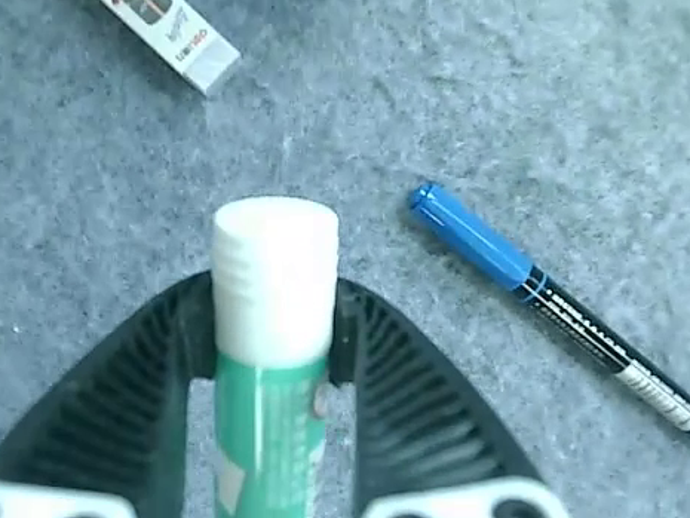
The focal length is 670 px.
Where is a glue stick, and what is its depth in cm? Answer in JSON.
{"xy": [276, 257], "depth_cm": 10.8}
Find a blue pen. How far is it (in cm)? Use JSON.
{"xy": [572, 322], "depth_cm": 19.8}
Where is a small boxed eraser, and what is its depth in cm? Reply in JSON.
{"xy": [144, 2], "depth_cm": 19.1}
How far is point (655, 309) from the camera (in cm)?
20.9
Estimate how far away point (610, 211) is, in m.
0.209
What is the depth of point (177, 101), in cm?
20.5
